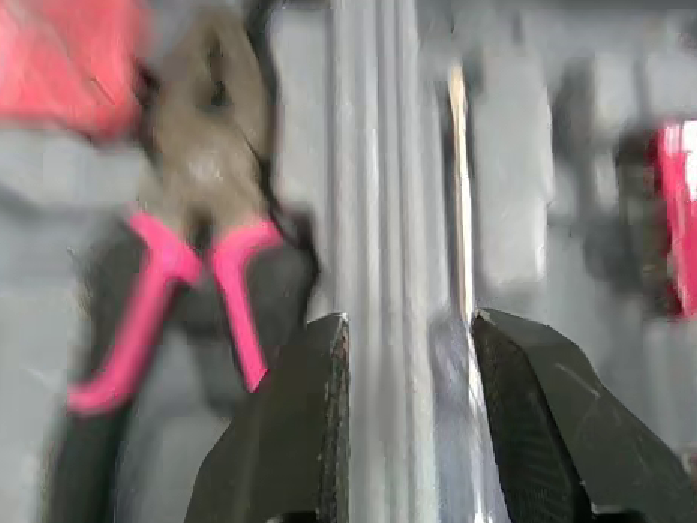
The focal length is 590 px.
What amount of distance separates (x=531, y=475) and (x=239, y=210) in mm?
87

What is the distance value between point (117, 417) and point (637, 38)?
6.60 inches

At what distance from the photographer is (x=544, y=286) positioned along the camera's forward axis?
0.140 meters

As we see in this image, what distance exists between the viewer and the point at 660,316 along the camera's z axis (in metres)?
0.133

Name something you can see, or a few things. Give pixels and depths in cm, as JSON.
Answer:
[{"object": "pliers", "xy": [153, 303], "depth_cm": 12.5}]

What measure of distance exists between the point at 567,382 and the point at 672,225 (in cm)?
8.2

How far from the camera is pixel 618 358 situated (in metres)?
0.134

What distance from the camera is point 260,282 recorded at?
0.127m

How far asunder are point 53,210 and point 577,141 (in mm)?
126

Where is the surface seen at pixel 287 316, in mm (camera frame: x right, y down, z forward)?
(-13, 12, 127)

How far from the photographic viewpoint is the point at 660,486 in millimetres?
59

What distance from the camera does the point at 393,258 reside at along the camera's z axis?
13.3 centimetres

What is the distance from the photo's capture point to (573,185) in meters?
0.146

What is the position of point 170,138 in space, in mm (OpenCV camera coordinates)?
(-42, -29, 139)

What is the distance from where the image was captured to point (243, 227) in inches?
5.23

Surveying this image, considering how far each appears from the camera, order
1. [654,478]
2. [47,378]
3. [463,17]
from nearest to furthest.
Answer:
[654,478], [47,378], [463,17]

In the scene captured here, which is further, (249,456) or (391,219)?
(391,219)
